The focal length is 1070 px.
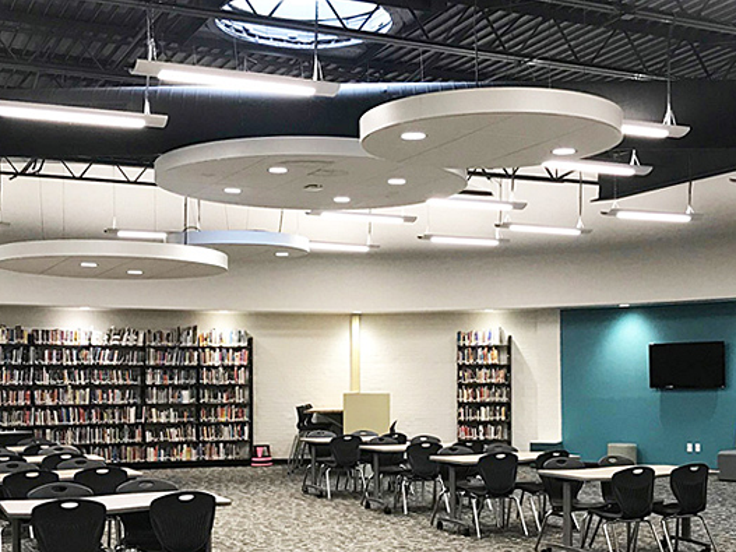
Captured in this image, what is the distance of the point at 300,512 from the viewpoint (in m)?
13.6

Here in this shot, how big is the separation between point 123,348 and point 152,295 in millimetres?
1196

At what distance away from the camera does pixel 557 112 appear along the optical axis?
7.45m

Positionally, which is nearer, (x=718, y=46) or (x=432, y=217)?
(x=718, y=46)

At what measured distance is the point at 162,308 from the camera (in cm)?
2000

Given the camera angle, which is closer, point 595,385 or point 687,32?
point 687,32

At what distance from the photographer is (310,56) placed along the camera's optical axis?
15722 mm

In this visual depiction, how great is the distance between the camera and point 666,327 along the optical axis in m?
19.6

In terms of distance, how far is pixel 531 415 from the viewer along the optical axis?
21.2 metres

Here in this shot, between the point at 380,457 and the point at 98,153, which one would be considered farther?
the point at 380,457

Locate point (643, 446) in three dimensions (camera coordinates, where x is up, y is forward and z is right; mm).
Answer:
(-3159, 19751, 5101)

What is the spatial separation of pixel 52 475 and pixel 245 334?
36.5 feet

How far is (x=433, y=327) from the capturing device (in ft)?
71.9

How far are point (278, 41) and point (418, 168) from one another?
5.86m

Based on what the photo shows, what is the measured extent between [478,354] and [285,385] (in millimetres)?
3944

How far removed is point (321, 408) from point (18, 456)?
9290 mm

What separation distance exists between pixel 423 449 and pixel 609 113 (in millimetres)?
6502

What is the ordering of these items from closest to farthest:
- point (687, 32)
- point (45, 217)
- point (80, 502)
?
1. point (80, 502)
2. point (687, 32)
3. point (45, 217)

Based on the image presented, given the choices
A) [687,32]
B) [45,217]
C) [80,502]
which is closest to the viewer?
[80,502]

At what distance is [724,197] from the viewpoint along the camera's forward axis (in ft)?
56.3

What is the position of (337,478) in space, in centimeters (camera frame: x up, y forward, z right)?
(-307, 1611, -46)

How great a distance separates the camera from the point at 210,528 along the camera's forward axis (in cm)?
802

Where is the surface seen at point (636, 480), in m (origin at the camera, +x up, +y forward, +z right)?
(-1.86, 9.74, 2.45)
